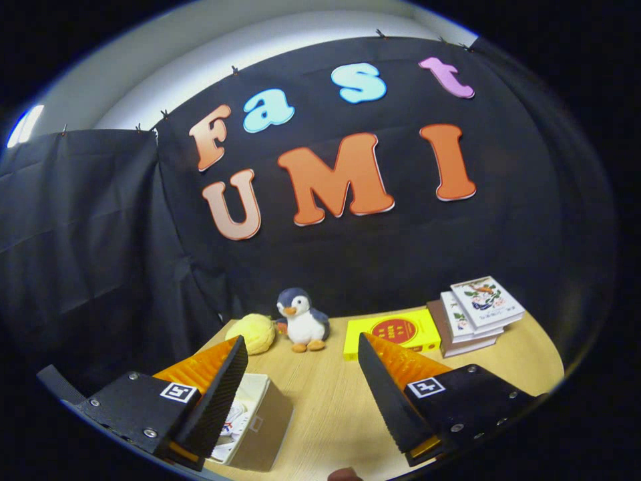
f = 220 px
The photo places the worktop near column 332, row 407 at a depth of 33 centimetres.
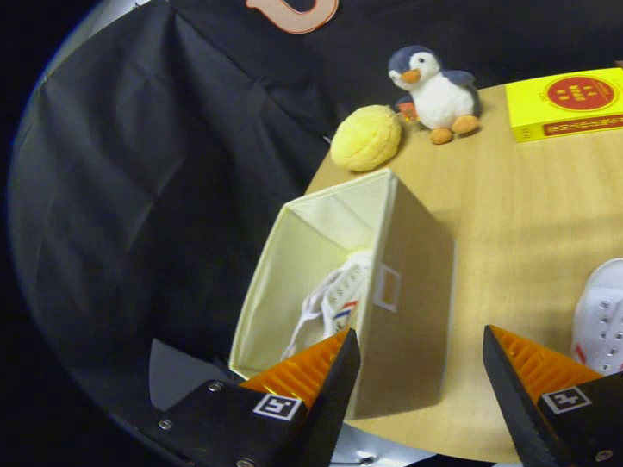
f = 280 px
The photo places the beige fabric storage box near column 406, row 301 at a depth of 23 centimetres.
